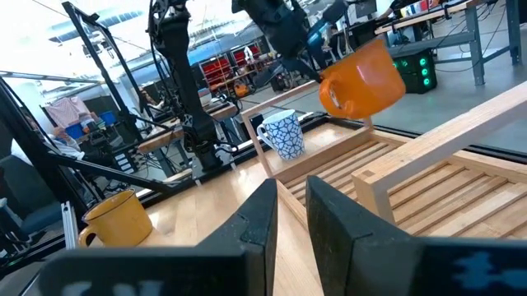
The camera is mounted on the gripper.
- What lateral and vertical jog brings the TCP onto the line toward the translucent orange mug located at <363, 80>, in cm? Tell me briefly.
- Correction is 13.7 cm to the right and 1.1 cm up.
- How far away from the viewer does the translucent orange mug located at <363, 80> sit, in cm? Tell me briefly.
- 39.9 cm.
